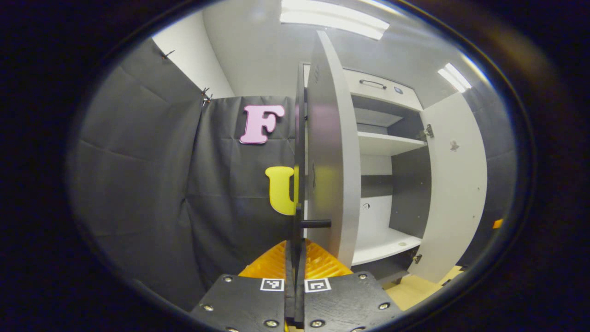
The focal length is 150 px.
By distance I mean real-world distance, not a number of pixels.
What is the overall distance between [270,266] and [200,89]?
133.7 cm

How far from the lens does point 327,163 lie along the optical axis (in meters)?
0.17

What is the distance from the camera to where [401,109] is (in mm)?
441

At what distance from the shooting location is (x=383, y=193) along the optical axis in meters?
0.64

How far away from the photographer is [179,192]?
686 mm

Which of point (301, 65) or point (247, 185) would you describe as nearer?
point (301, 65)

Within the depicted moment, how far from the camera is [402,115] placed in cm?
49.5

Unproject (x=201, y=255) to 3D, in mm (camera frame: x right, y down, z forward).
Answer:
(-642, 690, 708)

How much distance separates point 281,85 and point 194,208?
2.41m

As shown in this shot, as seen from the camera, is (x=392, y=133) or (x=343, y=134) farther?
(x=392, y=133)

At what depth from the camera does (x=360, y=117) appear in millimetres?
604

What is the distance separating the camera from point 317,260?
101 millimetres

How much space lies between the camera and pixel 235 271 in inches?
28.98

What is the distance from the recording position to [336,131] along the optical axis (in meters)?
0.14

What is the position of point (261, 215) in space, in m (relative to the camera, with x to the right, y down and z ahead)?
(-0.192, 0.325, 0.838)

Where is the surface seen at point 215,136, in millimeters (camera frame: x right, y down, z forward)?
(-527, -245, 886)

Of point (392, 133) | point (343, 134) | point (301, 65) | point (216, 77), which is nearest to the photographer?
point (343, 134)

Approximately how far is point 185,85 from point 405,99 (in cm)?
127.6

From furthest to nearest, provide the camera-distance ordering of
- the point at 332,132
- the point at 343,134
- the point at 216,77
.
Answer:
the point at 216,77
the point at 332,132
the point at 343,134

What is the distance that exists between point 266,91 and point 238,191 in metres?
2.33

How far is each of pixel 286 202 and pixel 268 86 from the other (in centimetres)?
233.1

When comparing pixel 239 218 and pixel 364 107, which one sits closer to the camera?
pixel 364 107

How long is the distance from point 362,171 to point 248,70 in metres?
2.32
